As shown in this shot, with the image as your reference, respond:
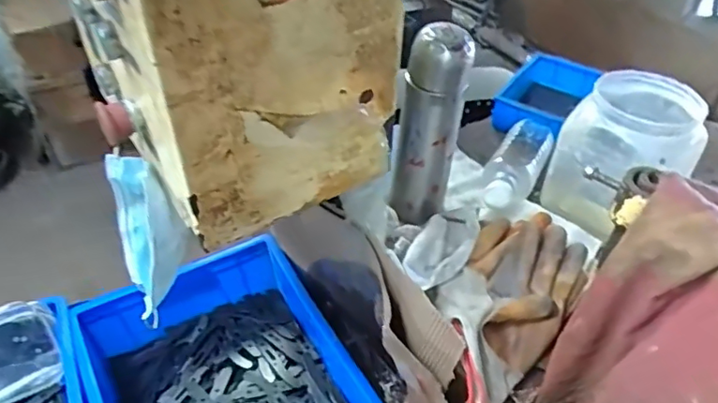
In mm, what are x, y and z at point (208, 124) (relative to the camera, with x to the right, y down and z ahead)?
(-109, -56, 411)

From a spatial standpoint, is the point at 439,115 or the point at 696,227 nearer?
the point at 696,227

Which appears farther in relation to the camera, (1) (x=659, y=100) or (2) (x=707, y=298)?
(1) (x=659, y=100)

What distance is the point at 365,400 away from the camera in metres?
0.69

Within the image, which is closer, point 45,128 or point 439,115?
point 439,115

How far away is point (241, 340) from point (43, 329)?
0.26 meters

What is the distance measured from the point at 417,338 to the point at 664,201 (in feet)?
0.84

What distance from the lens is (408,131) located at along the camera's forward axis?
62.8cm

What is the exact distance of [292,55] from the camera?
0.42 meters

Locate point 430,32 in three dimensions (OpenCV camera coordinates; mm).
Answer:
(70, -166, 560)

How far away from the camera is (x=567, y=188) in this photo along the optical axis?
2.488 feet

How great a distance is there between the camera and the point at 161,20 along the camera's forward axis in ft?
1.17

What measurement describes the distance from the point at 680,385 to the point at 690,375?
10mm

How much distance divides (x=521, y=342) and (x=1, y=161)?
2048 mm

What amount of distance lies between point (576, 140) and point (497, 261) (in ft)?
0.68

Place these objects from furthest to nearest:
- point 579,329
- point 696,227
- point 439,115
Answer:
point 439,115 > point 579,329 > point 696,227

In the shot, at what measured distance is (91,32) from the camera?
496 millimetres

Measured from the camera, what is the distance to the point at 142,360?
0.82 m

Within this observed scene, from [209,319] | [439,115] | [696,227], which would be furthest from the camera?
[209,319]

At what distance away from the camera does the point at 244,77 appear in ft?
1.31

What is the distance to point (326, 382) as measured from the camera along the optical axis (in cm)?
74.9

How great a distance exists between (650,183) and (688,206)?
0.04 m

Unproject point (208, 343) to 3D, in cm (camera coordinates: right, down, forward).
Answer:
(-21.9, 20.7, 83.1)
